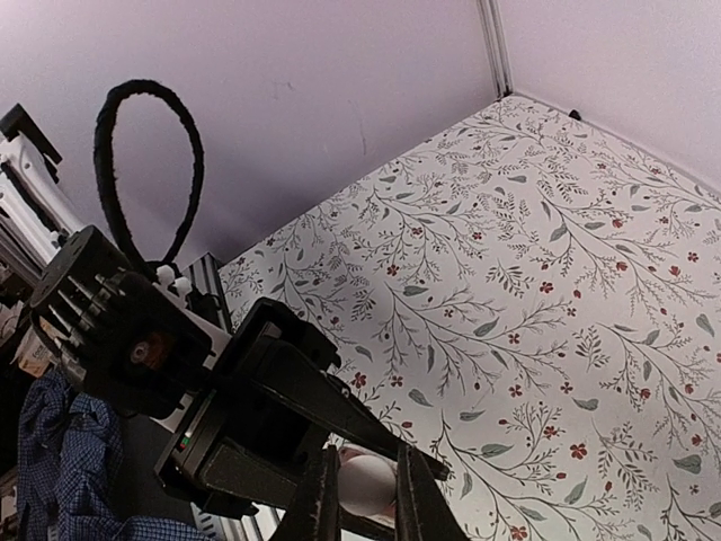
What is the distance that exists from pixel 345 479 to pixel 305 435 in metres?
0.081

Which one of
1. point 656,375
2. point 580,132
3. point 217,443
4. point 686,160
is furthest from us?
point 580,132

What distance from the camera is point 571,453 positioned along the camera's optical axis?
0.300 meters

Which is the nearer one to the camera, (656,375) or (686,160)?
(656,375)

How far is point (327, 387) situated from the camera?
13.8 cm

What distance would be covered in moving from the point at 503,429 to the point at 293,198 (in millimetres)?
563

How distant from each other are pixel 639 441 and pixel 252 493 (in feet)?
1.166

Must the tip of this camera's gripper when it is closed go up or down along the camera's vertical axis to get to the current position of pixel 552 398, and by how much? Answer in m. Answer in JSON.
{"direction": "down", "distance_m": 0.079}

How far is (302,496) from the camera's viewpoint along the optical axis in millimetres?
70

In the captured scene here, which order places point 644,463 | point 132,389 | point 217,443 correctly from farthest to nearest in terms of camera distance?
point 644,463 → point 217,443 → point 132,389

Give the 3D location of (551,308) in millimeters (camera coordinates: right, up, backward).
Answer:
(219, -46, -406)

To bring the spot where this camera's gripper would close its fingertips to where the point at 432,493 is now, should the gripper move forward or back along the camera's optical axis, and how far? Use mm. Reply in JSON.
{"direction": "back", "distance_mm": 23}

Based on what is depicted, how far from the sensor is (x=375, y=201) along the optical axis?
25.09 inches

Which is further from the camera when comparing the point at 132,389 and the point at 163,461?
the point at 163,461

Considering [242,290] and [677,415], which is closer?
[677,415]

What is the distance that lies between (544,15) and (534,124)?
0.213 metres

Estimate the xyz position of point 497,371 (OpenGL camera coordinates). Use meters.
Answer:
(0.145, -0.110, -0.385)

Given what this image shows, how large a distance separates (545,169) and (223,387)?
1.874 ft

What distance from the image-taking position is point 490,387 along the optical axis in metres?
0.377

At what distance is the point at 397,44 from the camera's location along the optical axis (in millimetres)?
630

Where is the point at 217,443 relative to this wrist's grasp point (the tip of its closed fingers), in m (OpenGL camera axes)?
(-0.056, -0.015, -0.036)

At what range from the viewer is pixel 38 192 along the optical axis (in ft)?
0.778

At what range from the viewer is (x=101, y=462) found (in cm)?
39.0

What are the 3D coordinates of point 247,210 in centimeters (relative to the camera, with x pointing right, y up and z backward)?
(-21.8, 11.1, -70.3)

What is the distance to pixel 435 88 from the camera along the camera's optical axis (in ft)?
2.365

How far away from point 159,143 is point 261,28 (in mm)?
252

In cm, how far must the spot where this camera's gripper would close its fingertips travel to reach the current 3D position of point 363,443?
3.5
